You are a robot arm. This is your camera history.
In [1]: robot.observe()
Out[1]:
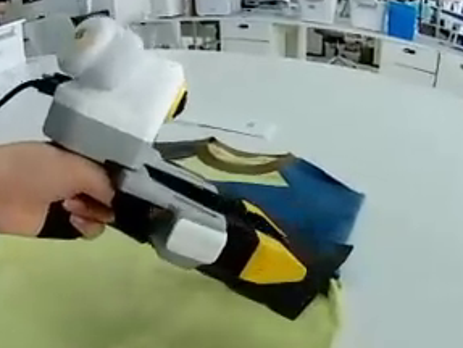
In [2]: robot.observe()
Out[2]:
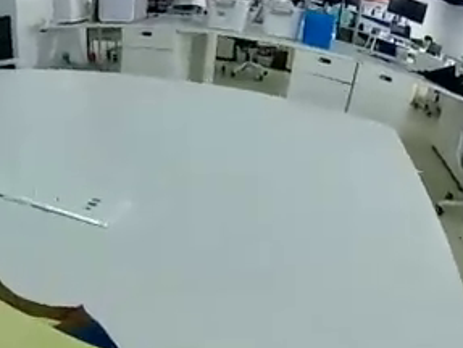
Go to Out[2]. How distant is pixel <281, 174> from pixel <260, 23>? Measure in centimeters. ~202.6 cm.
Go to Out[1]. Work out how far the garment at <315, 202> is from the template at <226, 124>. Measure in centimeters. ~24.7 cm.
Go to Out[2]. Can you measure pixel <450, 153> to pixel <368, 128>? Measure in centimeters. ~258.1 cm.
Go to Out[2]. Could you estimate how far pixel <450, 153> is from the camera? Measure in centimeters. ~269.8 cm.
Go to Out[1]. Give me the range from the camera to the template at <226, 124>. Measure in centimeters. ~56.7 cm.
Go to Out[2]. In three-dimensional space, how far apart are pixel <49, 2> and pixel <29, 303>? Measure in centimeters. ~293.6 cm.
